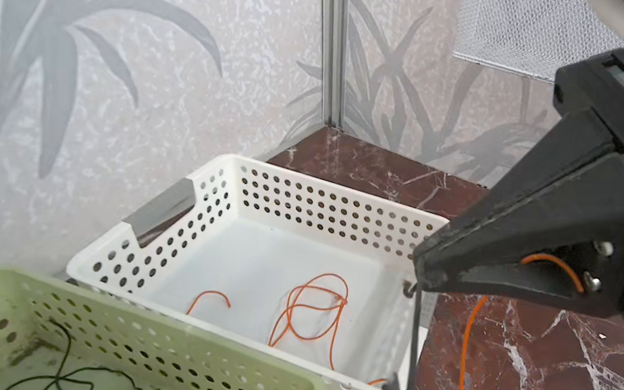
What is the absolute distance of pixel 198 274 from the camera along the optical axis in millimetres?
473

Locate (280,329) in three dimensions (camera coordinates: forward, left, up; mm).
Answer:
(415, 26, -126)

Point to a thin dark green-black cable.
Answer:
(414, 335)

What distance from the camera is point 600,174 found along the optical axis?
0.104 meters

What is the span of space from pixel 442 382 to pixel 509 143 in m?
0.431

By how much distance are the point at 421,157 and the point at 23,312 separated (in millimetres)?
599

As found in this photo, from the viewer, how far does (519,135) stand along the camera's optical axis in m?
0.612

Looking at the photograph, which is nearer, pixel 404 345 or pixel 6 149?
pixel 404 345

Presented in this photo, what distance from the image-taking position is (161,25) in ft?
1.704

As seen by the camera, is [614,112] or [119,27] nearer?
[614,112]

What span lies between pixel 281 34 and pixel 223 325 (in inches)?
17.44

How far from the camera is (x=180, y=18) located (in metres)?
0.533

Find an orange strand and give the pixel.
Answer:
[463,359]

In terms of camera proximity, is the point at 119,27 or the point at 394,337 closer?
the point at 394,337

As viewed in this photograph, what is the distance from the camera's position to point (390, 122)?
0.768 metres

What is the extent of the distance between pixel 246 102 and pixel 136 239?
0.297m

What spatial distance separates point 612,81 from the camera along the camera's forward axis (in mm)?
120

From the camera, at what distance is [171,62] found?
0.546m

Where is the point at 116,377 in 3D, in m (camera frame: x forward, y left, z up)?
(0.388, 0.158, -0.146)
